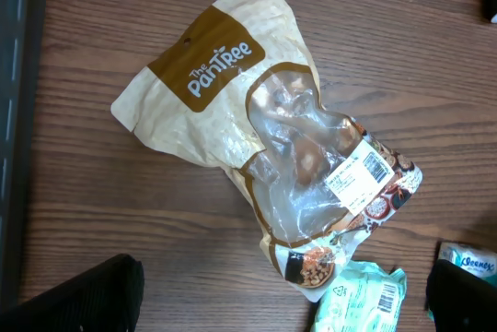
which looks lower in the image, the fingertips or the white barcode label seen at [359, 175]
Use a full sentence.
In the image, the fingertips appear lower than the white barcode label seen at [359, 175].
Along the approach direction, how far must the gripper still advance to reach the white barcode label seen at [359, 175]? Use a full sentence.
The forward offset of the white barcode label seen at [359, 175] from the gripper's fingertips along the gripper's pointing direction is 13.4 centimeters.
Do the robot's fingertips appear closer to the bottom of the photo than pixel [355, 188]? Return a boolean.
True.
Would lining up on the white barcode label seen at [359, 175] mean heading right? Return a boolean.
True
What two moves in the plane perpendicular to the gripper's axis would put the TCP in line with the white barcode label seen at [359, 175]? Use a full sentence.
In the gripper's frame, pointing the fingers straight at the white barcode label seen at [359, 175] calls for a shift of 6.0 centimeters to the right and 3.6 centimeters down.
